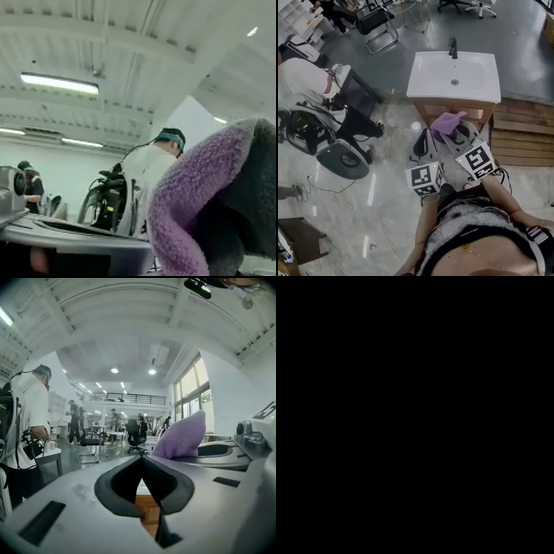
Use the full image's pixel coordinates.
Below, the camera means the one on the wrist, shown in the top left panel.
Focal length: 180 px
Question: Would you say the point at x=63, y=102 lies more than 300 centimeters from where the camera is? Write 1 for yes and 0 for no.
Answer: 1

Question: What depth does the camera see the cloth at x=235, y=199 at? Reply in plain English.
Answer: Looks like 8 centimeters.

Question: camera to the point at x=110, y=38 longer than camera to the point at x=256, y=183? Write 1 for yes and 0 for no.
Answer: 1

Question: Is the point at x=162, y=47 or the point at x=97, y=160 the nearer one? Reply in plain English.
Answer: The closer one is the point at x=162, y=47.

Question: Camera-to-point at x=241, y=108 range? Reply in plain English.
Answer: Roughly 602 centimeters from the viewpoint.

Question: How far back from the lens is the point at x=181, y=30? Reply in plain English.
Answer: It's 184 centimeters away.

Question: dist the cloth at x=235, y=199 to the point at x=241, y=108? Reply in plain English.
Answer: 713 centimeters or so.

